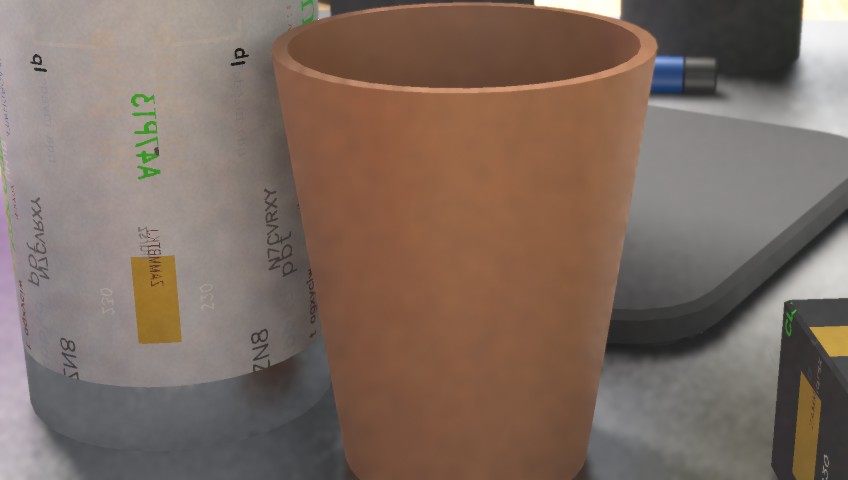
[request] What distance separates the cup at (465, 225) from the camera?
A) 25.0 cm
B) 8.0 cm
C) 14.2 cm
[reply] A) 25.0 cm
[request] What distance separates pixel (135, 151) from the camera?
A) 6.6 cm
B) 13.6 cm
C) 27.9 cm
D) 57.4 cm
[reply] C) 27.9 cm
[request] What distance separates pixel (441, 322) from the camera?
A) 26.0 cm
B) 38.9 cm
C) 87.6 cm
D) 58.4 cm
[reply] A) 26.0 cm
